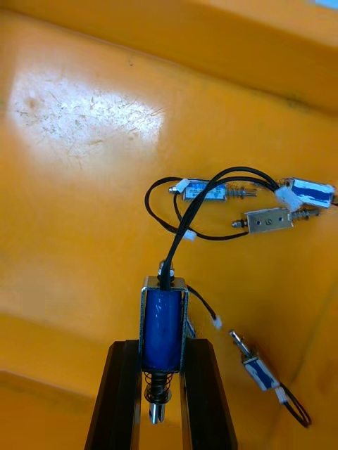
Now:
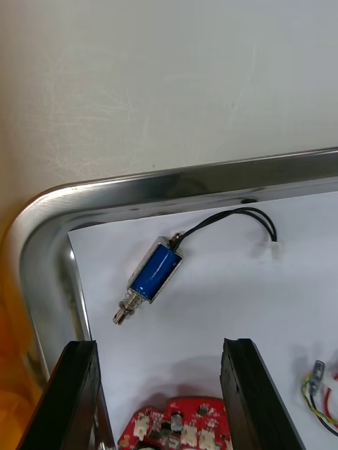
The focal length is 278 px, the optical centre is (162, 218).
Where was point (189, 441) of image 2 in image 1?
out of view
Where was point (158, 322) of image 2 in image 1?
out of view
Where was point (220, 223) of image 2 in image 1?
out of view
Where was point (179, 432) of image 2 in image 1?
out of view
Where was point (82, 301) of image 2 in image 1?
out of view
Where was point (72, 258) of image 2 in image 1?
out of view
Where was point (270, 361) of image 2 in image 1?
out of view
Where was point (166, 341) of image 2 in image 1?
out of view
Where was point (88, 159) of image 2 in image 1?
out of view
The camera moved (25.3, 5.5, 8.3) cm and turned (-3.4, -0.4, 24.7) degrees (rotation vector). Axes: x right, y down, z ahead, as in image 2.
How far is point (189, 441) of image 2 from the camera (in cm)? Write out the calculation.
Match in image 1: out of view, so can't triangulate
Depth ≈ 15.2 cm
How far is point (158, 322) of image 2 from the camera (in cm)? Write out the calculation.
Match in image 1: out of view, so can't triangulate
Depth ≈ 15.6 cm
